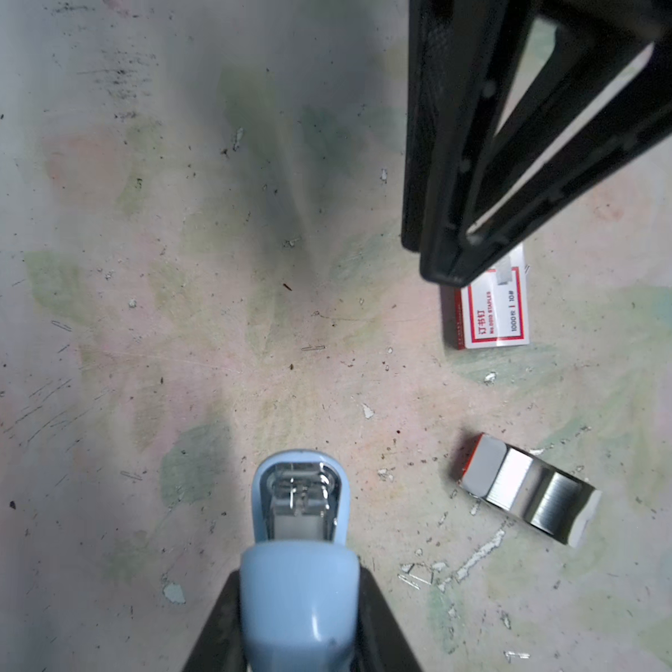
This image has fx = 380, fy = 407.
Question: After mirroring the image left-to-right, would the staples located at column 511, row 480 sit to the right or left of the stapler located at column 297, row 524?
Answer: left

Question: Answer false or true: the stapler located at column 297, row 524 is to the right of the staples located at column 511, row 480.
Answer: false

